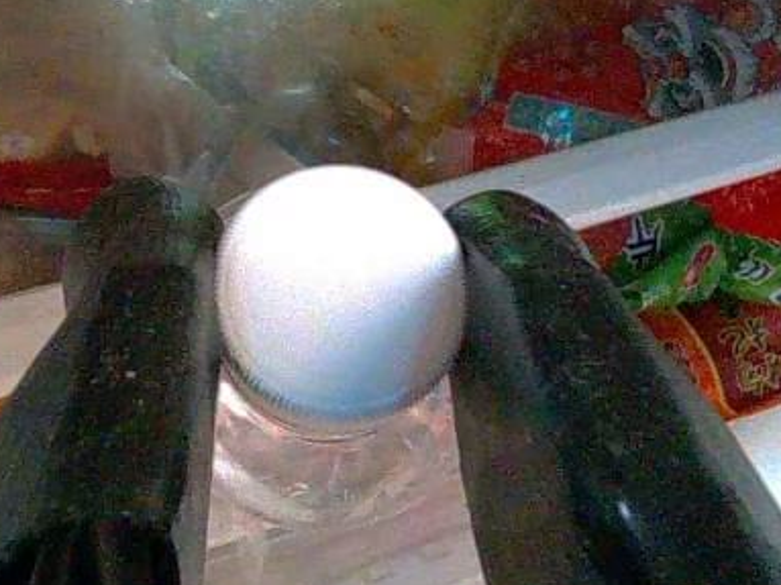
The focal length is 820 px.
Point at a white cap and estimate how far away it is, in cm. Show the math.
Pixel: (337, 259)
Edge pixels: (327, 168), (355, 424)
Span in pixels = √((355 − 327)² + (424 − 168)²) = 258 px
Physical span ≈ 2.8 cm
Depth = focal length × physical span ÷ span in pixels = 820 × 2.8 ÷ 258 = 8.9 cm
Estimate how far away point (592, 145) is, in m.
0.343
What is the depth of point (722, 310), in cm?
48.3
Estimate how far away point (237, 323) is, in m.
0.085
